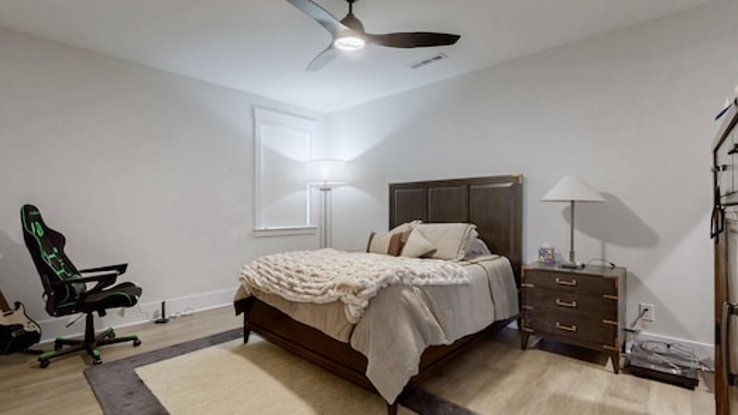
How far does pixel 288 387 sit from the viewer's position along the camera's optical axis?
224 centimetres

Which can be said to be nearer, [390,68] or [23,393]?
[23,393]

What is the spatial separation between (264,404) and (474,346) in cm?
164

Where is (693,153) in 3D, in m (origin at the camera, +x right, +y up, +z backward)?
(2.41, 0.41, -2.82)

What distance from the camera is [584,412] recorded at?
83.0 inches

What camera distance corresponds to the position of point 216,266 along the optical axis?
4.13m

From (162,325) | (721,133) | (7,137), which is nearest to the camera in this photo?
(721,133)

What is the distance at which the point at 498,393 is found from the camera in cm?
229

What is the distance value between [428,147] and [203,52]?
2651 millimetres

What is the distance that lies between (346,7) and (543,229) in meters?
2.65

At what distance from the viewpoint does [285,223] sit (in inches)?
196

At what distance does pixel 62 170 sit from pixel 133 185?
59cm

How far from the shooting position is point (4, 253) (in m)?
2.74

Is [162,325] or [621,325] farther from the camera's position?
[162,325]

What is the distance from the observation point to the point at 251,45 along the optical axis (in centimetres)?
321

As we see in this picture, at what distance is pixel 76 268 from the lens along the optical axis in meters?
3.02

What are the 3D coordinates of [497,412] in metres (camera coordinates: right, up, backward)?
(0.72, -1.18, -2.06)

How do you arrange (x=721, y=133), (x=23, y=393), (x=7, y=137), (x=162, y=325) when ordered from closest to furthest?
(x=721, y=133) < (x=23, y=393) < (x=7, y=137) < (x=162, y=325)

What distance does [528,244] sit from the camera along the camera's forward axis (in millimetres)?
3580

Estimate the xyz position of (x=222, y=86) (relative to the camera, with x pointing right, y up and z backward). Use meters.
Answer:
(-1.82, 1.48, -4.19)

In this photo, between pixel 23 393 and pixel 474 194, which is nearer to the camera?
pixel 23 393

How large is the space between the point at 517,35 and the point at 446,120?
116cm

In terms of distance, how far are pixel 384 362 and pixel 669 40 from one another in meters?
3.26
